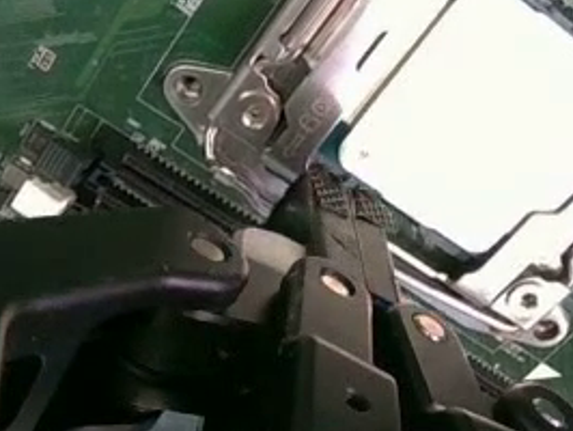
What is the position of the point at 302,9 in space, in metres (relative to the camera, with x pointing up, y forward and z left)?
(0.036, 0.152, -0.003)

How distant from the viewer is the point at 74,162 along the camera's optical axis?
15.2cm

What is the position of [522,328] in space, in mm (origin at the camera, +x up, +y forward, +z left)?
(-25, 184, -51)

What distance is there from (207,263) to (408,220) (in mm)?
75

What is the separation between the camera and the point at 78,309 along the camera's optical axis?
9.0 cm

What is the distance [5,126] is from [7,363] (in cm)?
9.5

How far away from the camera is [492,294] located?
0.583 feet

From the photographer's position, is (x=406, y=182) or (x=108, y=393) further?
(x=406, y=182)

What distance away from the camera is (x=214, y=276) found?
105mm

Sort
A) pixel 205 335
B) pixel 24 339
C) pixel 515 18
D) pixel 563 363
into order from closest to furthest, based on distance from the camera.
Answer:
1. pixel 24 339
2. pixel 205 335
3. pixel 515 18
4. pixel 563 363

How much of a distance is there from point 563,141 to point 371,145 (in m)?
0.036

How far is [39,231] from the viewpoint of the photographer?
3.78 inches

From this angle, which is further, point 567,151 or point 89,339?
point 567,151

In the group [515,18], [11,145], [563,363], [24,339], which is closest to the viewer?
[24,339]

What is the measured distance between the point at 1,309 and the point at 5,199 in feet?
0.327

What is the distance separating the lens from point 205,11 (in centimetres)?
15.8

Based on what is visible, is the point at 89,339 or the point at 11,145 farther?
the point at 11,145

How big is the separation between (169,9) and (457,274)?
0.078 metres

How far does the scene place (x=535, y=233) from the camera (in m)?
0.171

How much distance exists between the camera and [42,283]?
3.47 inches

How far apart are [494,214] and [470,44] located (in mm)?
35

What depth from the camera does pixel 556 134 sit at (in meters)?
0.160

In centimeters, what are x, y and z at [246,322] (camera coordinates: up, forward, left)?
(-1.4, 10.9, 0.5)
